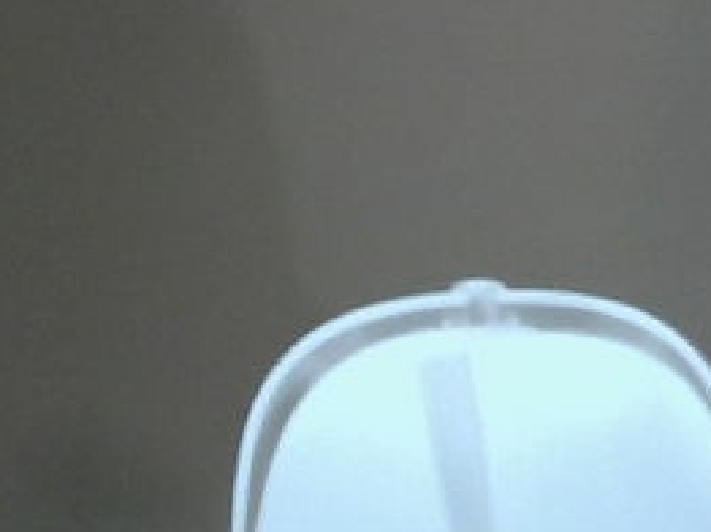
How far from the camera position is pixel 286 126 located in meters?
0.22

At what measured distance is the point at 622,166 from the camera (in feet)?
0.73

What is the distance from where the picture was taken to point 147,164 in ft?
0.72

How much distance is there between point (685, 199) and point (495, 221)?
0.03 meters

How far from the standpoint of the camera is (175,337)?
224 mm

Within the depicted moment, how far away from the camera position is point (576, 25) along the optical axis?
0.22 metres

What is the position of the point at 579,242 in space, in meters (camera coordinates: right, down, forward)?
(0.040, -0.004, 0.224)

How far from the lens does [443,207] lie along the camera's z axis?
22.3 centimetres

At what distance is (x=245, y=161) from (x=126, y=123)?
0.85 inches

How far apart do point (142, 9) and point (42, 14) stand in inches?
0.67

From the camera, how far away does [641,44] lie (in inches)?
8.70

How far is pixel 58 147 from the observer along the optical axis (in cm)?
21.8

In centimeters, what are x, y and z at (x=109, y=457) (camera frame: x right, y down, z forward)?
(-4.3, 3.3, 22.7)

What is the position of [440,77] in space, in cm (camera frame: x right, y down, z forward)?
(1.5, -3.3, 22.0)

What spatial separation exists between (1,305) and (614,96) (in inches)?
4.46

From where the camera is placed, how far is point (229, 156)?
22.0cm
